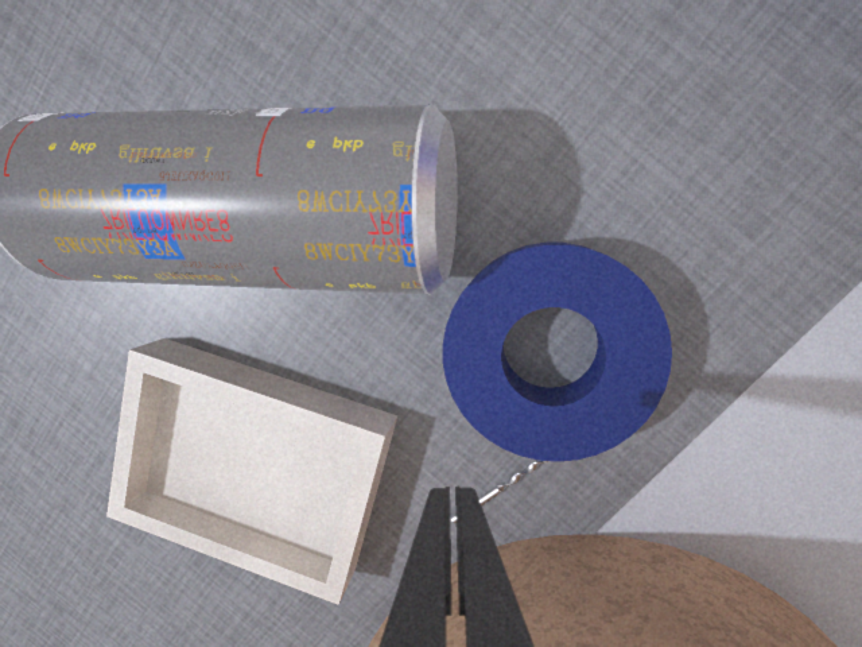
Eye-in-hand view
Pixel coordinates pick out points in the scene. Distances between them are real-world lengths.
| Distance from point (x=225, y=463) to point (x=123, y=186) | 113 mm |
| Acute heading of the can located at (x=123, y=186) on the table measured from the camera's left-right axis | 1° |
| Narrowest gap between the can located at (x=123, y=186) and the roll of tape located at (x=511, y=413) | 7 mm |
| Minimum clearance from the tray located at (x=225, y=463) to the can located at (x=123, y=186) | 27 mm |
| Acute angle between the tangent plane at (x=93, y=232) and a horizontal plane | 21° |
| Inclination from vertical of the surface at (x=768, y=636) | 5° |
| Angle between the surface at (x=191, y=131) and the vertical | 48° |
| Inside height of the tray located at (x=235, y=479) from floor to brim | 12 mm |
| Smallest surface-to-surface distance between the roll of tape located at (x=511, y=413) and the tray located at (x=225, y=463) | 28 mm |
